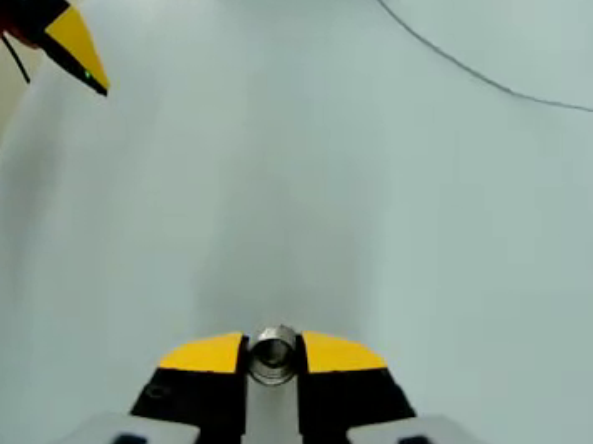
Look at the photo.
the point at <224, 249> range from camera: 19.6 cm.
sensor-to-point at <268, 67> distance: 23.4 cm.
depth to the point at <450, 121>: 21.8 cm.
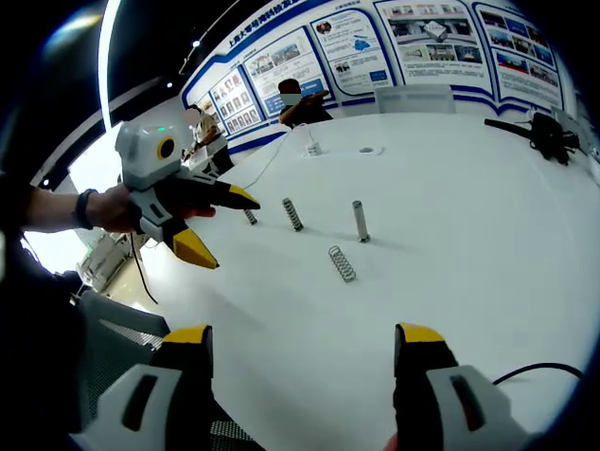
the point at <218, 314> range from camera: 24.3 cm.
sensor-to-bare metal pin at <358, 222> distance: 23.9 cm.
depth to the loose spring at <344, 263>: 23.0 cm.
